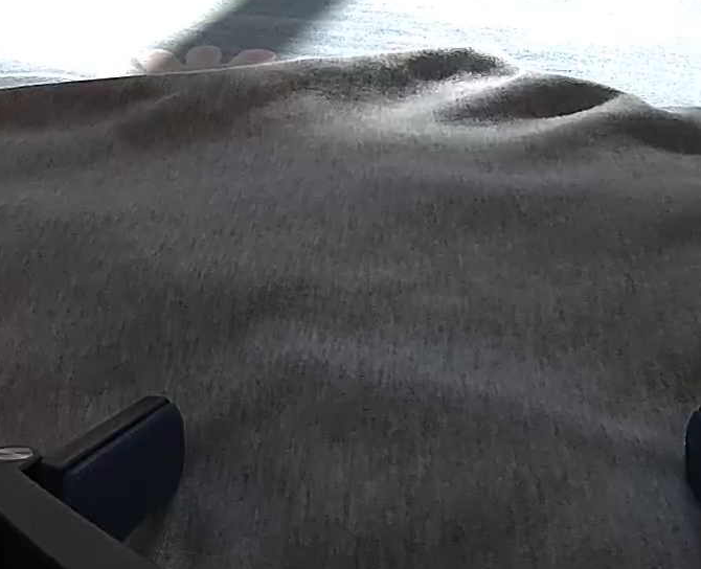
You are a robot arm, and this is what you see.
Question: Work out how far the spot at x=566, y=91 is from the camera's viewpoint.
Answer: 25.6 cm.

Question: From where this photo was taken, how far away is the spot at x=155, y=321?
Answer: 18.0 cm.

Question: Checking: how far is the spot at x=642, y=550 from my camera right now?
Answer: 11.9 cm.

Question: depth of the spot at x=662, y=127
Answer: 23.2 cm.

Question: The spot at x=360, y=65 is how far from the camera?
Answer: 28.1 cm.

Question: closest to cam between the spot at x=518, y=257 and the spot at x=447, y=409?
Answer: The spot at x=447, y=409.

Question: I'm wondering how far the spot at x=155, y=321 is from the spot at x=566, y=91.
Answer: 16.1 cm.

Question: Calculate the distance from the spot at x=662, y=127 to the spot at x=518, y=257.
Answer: 8.4 cm.

